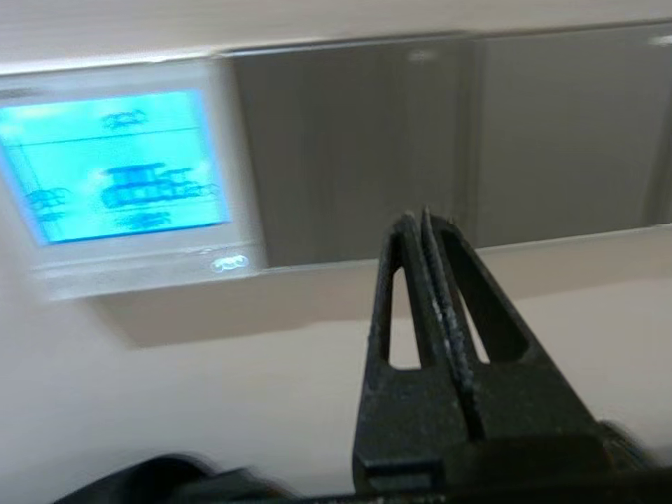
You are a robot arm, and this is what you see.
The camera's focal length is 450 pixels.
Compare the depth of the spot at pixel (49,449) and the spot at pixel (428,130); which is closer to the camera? the spot at pixel (428,130)
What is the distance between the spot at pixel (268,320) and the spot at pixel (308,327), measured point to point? 20 mm
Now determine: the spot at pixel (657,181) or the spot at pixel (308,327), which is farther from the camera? the spot at pixel (308,327)
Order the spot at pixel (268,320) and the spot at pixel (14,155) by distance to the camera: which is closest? the spot at pixel (14,155)
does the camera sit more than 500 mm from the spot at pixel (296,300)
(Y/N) N
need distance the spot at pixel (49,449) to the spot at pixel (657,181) 330 mm
